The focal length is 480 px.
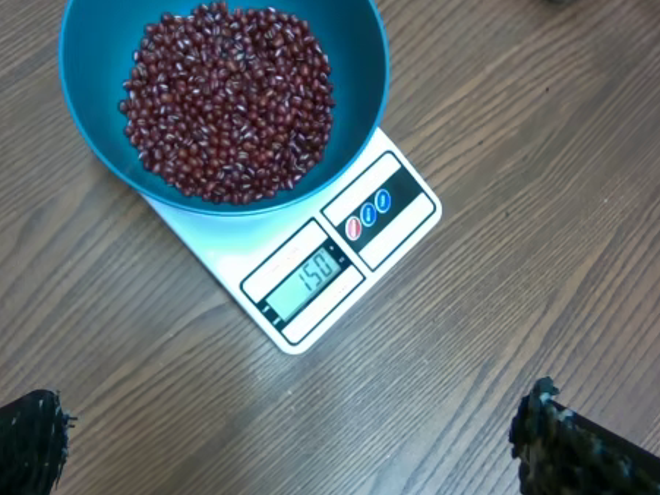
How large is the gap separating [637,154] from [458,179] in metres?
0.16

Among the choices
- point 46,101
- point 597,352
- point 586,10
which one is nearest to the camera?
point 46,101

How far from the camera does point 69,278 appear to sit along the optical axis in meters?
0.30

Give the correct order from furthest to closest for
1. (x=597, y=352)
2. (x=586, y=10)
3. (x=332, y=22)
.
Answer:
(x=586, y=10)
(x=597, y=352)
(x=332, y=22)

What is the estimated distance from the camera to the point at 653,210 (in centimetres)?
39.4

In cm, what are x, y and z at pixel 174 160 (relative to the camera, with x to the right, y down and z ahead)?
(-9.1, -5.1, 27.4)

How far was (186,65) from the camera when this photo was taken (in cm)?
28.3

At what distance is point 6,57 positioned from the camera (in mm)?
314

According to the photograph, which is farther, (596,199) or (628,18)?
(628,18)

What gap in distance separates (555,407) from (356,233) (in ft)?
0.79

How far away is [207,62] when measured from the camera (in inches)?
11.29

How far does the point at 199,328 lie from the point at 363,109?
6.86 inches

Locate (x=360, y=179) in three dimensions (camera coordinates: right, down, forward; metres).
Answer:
(0.020, -0.046, 0.327)

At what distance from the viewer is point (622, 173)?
15.51 inches

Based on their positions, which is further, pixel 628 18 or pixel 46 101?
pixel 628 18

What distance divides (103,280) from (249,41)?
18.1cm

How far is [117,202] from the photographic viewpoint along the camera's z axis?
0.31 meters

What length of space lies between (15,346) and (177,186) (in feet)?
0.49

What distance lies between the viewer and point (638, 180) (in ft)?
1.30

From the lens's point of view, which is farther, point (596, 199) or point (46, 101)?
point (596, 199)

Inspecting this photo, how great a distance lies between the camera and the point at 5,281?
29.2cm

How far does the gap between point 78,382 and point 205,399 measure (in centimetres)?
8.2

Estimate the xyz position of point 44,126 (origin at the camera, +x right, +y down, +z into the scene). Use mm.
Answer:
(-196, -83, 312)
